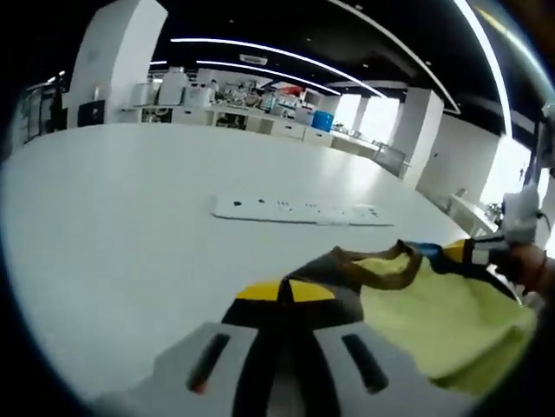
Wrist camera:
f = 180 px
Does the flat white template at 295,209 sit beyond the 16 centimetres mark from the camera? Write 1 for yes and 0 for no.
1
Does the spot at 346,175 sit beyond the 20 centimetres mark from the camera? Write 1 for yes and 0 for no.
1
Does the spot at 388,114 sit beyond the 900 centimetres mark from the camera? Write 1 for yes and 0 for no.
0
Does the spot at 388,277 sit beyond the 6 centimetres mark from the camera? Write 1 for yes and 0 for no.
1
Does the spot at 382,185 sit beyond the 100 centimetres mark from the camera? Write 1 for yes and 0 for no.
0
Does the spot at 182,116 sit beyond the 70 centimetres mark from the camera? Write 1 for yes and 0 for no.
1
